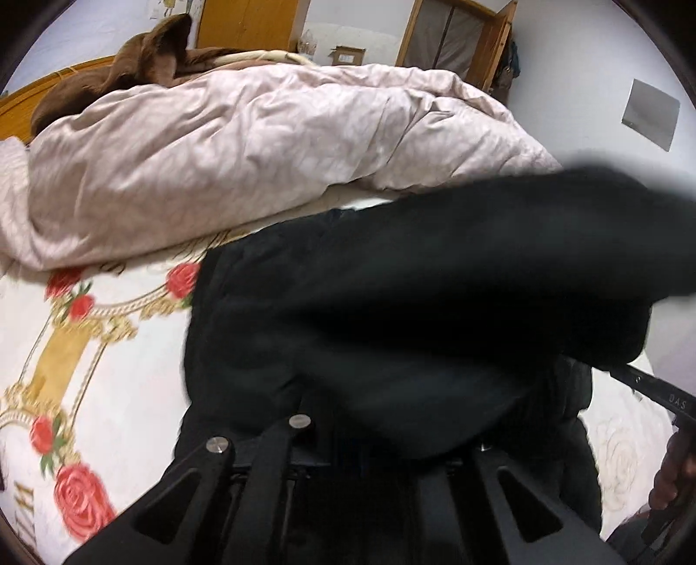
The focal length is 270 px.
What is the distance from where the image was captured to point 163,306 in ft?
0.89

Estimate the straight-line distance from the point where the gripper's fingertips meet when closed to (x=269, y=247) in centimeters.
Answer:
15.5

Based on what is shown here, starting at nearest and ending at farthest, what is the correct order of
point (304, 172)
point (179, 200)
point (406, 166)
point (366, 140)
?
point (179, 200) < point (304, 172) < point (366, 140) < point (406, 166)

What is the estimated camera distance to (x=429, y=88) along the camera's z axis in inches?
21.23

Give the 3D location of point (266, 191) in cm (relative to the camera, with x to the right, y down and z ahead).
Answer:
(-11.1, -15.3, 34.9)

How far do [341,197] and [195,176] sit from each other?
0.29 meters

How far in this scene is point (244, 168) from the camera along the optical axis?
0.30 meters

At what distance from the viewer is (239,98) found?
0.28m

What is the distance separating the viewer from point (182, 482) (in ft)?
0.15

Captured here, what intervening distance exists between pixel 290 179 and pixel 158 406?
1.104 feet

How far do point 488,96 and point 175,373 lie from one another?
1.06m

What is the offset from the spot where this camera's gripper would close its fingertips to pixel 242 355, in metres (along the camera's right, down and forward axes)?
(-0.074, 0.007, 0.050)

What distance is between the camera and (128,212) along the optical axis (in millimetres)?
242

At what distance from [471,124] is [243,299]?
546mm

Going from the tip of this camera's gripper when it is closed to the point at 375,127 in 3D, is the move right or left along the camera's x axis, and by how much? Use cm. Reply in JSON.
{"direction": "right", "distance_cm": 5.4}

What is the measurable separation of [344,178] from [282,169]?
0.429ft

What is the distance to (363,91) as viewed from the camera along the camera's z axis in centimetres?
36.9

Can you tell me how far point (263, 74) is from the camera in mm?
321

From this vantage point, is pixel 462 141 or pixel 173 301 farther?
pixel 462 141

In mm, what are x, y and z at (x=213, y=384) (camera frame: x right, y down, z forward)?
(-96, 63, 172)

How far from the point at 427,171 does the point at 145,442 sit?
603 millimetres

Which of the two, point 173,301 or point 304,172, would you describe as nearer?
point 173,301

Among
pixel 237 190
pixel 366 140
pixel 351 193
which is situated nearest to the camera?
pixel 237 190

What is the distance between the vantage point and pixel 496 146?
0.43 meters

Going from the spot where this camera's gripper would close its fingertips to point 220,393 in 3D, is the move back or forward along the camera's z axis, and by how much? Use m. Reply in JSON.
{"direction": "forward", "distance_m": 0.038}

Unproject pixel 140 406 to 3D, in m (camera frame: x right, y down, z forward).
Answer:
(-0.197, 0.105, 0.188)

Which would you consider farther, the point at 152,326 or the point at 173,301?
the point at 173,301
